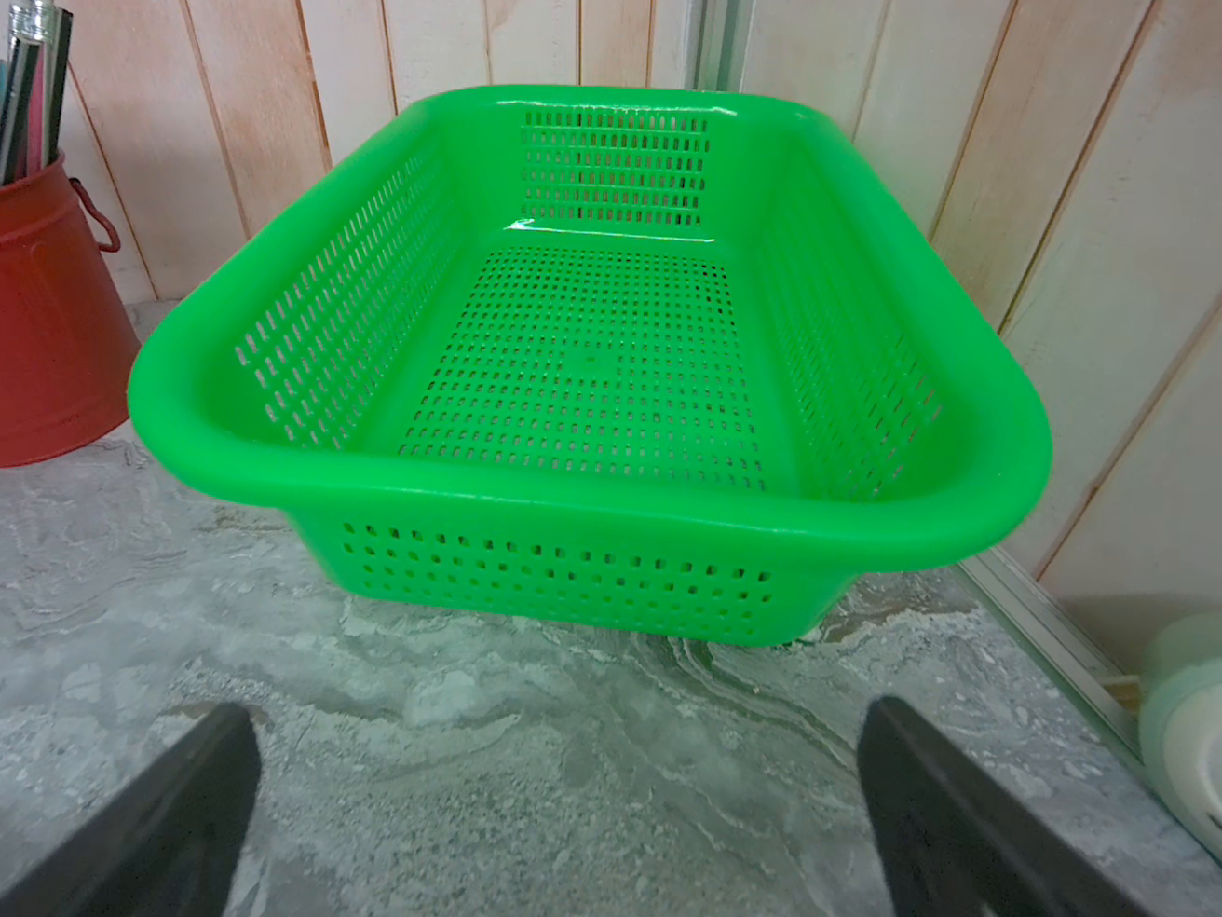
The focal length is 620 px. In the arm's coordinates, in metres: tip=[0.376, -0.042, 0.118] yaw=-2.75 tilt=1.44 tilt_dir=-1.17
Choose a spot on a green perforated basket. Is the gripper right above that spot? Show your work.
Green perforated basket: at (600, 367)
Spot straight below the gripper: below the image
Offset right in the image ≈ 0.016 m
Offset up in the image ≈ 0.242 m
Image right, in the arm's axes = (cos(yaw), sin(yaw)) = (cos(-2.75), sin(-2.75)) = (-0.924, -0.382)
Image up, in the arm's axes = (-sin(yaw), cos(yaw)) = (0.382, -0.924)
Move = offset right × image right + offset up × image up = 0.016 × (-0.924, -0.382) + 0.242 × (0.382, -0.924) = (0.078, -0.230) m
New position = tip + move = (0.376, -0.042) + (0.078, -0.230) = (0.454, -0.272) m
Distance to move = √(0.078² + (-0.230)²) = 0.243 m
Lined up (within 0.02 m)? 0.243 ≥ 0.02, so no
